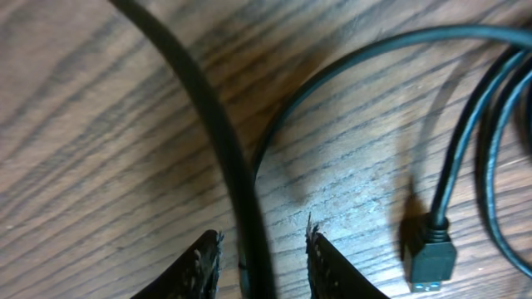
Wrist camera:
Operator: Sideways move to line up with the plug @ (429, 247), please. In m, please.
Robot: 0.061 to the right
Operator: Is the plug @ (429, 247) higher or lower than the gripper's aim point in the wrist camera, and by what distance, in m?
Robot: 0.003 down
